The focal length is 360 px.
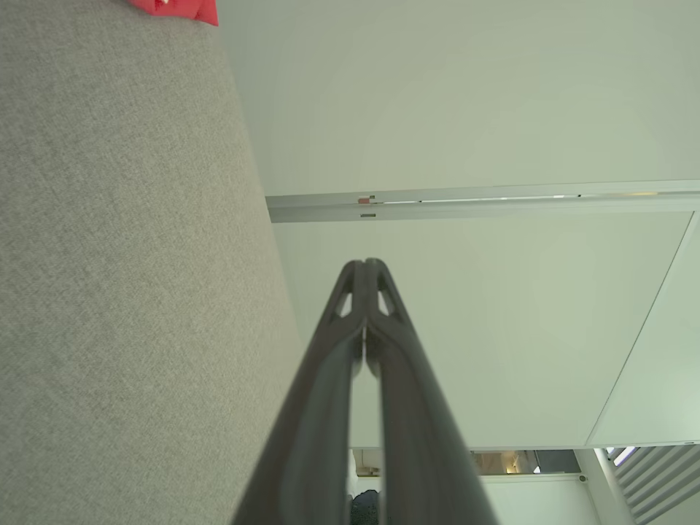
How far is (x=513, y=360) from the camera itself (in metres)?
0.976

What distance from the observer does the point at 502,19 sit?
565 mm

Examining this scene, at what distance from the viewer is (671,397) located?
102.2 centimetres

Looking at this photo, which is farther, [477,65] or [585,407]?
[585,407]

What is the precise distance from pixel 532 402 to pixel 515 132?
0.818 metres

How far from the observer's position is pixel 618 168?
26.63 inches

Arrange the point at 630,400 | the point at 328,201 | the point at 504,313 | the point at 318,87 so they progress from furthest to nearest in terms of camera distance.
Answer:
the point at 630,400, the point at 504,313, the point at 328,201, the point at 318,87

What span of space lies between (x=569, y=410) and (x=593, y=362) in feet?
0.690

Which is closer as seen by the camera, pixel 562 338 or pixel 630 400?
pixel 562 338

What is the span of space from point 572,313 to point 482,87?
1.976 ft

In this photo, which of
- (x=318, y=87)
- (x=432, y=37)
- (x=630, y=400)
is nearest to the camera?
(x=432, y=37)

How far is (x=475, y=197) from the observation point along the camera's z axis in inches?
29.10

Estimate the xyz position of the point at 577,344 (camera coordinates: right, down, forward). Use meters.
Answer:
(0.606, 0.219, 0.939)

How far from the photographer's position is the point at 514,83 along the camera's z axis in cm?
61.6

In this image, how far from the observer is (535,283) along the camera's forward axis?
84.0 centimetres

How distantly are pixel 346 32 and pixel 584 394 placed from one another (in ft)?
3.763

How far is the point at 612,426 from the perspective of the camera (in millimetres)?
1106

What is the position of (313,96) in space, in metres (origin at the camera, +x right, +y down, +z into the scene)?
(-0.066, -0.308, 0.648)

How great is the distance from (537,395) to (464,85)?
2.953ft

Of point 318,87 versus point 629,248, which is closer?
point 318,87

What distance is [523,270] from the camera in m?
0.824

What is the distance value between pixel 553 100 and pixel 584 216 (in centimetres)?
26.0

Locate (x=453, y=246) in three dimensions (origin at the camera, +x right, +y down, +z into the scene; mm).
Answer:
(233, -36, 801)
